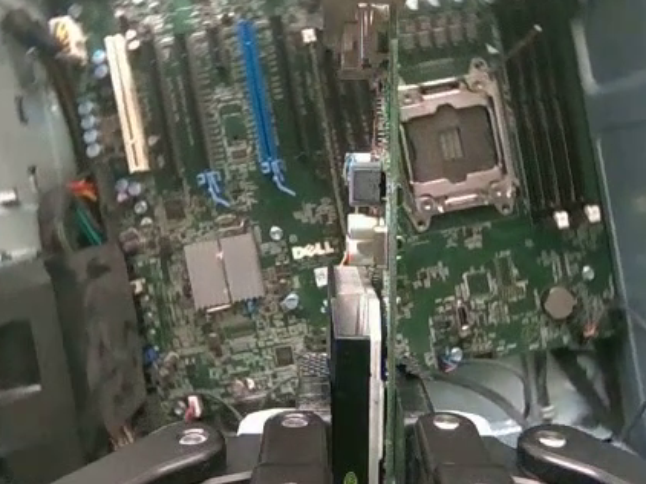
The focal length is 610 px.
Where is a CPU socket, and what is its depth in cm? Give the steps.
Position in the image: (452, 118)
Edges: (442, 80), (464, 208)
Apparent span = √((464 − 442)² + (208 − 80)²) = 130 px
True span ≈ 8.3 cm
Distance = focal length × true span / apparent span = 610 × 8.3 / 130 = 38.9 cm
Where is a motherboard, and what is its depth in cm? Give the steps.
Position in the image: (228, 138)
Edges: (104, 203), (583, 114)
Apparent span = √((583 − 104)² + (203 − 114)²) = 487 px
True span ≈ 31.0 cm
Distance = focal length × true span / apparent span = 610 × 31.0 / 487 = 38.8 cm
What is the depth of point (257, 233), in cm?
38.8
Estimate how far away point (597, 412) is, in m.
0.406
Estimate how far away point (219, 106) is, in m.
0.387
